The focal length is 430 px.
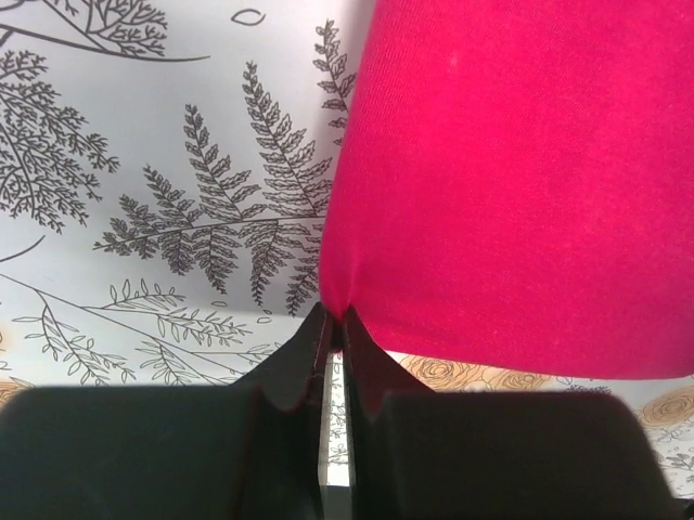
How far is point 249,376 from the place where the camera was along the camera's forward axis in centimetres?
8.4

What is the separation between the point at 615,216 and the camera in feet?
0.41

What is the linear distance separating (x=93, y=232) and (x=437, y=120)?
0.10 m

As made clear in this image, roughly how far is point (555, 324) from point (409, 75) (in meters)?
0.10

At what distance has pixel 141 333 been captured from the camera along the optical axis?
0.15 meters

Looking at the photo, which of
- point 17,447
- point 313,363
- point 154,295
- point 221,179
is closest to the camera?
point 17,447

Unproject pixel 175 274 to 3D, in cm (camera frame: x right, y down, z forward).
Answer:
(-5.1, 0.3, 13.4)

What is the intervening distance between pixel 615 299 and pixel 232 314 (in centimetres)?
13.3

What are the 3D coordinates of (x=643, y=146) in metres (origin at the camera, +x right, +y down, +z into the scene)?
(0.081, -0.031, 0.112)

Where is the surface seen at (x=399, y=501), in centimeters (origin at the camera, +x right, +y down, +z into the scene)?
(0.4, 1.6, 2.9)

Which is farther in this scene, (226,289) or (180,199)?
(226,289)

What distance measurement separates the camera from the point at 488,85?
0.10 m

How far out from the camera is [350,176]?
0.11 m

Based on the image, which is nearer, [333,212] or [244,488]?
[244,488]

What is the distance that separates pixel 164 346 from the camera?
154 mm

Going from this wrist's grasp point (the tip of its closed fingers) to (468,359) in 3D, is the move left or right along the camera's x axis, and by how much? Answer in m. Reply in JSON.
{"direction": "right", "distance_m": 0.052}

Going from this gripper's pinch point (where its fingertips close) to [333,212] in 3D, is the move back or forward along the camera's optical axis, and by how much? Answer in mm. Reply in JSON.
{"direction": "back", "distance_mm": 28}

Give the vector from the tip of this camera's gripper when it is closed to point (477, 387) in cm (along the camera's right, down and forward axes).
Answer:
(6.4, 3.8, 4.2)

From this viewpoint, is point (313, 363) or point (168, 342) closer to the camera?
point (313, 363)

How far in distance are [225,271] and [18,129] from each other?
0.208 ft

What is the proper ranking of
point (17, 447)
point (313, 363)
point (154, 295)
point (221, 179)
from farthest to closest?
point (154, 295), point (221, 179), point (313, 363), point (17, 447)

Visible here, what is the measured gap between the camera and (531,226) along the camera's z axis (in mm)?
126

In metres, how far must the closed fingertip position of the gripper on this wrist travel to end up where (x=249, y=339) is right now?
0.03

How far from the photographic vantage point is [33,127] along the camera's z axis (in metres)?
0.10

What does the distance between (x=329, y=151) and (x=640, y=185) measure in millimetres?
88

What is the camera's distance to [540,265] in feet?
0.44

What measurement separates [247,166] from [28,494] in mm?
94
